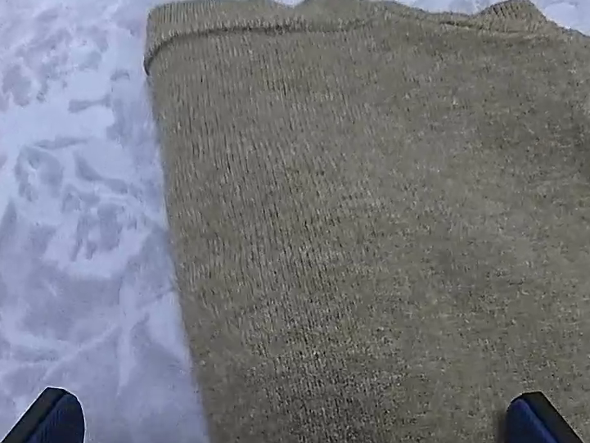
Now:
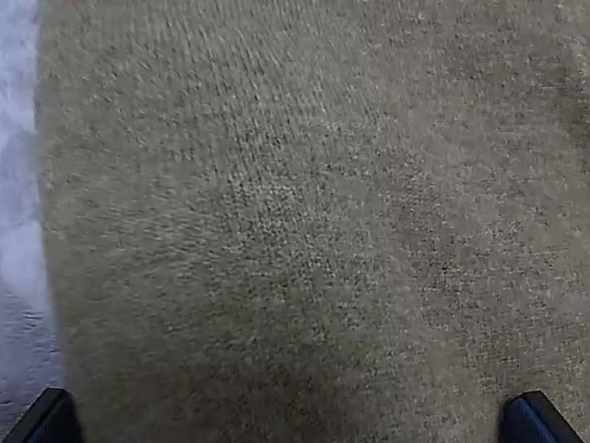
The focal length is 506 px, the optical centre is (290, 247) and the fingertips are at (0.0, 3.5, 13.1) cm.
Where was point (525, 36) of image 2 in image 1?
[542, 105]
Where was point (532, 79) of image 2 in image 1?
[551, 141]
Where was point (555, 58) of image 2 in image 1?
[569, 119]
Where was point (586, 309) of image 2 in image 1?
out of view
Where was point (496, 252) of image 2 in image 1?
[530, 280]
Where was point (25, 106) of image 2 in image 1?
[159, 210]
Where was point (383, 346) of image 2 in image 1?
[415, 357]
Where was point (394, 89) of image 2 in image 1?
[435, 166]
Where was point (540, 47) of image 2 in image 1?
[555, 112]
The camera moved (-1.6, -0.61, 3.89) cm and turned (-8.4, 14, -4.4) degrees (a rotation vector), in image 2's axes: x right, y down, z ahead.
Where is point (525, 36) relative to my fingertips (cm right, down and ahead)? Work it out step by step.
Match in image 1: (542, 105)
Lens distortion: noticeable, but triangulation still works here
Without the rotation = (542, 105) rotated by (8.4, -14, 4.4) degrees = (422, 52)
Disparity in x = 422 - 525 = -103 px
Pixels from centre = 422 - 290 = 132 px
Depth = (focal length · move right - pixels from centre · move ahead) / disparity = (506 · (-1.6) - 132 · 3.89) / (-103) = (-809.6 - 513.48) / (-103) = -1323.08 / (-103) = 12.8 cm
Right of the camera ≈ 6.9 cm
Down from the camera ≈ -6.2 cm
Offset = (right, down, depth) - fingertips = (6.9, -6.2, 12.8) - (0.0, 3.5, 13.1) = (6.9, -9.7, -0.3) cm
Between the fingers? no
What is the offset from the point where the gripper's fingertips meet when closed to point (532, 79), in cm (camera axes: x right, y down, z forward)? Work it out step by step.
Match in image 1: (551, 141)
Lens distortion: noticeable, but triangulation still works here
Without the rotation = (551, 141) rotated by (8.4, -14, 4.4) degrees = (425, 89)
Disparity in x = 425 - 532 = -107 px
Pixels from centre = 425 - 290 = 135 px
Depth = (focal length · move right - pixels from centre · move ahead) / disparity = (506 · (-1.6) - 135 · 3.89) / (-107) = (-809.6 - 525.15) / (-107) = -1334.75 / (-107) = 12.5 cm
Right of the camera ≈ 6.8 cm
Down from the camera ≈ -4.7 cm
Offset = (right, down, depth) - fingertips = (6.8, -4.7, 12.5) - (0.0, 3.5, 13.1) = (6.8, -8.2, -0.6) cm
Between the fingers? no
